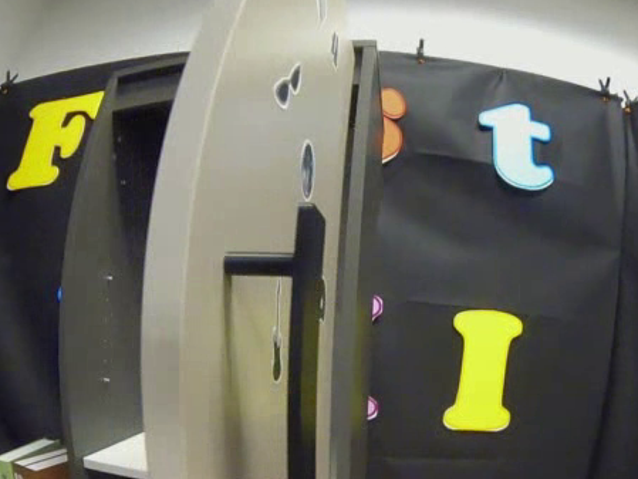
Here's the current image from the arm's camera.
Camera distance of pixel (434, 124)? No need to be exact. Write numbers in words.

One hundred three centimetres.

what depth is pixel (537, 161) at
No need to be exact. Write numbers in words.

One hundred centimetres.

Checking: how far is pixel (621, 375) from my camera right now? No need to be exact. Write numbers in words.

Eighty-three centimetres.

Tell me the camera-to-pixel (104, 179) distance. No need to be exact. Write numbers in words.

Fifty-eight centimetres.

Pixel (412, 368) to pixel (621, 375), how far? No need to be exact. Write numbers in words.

Fifty centimetres.

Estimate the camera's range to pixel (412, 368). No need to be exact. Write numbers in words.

Ninety centimetres.

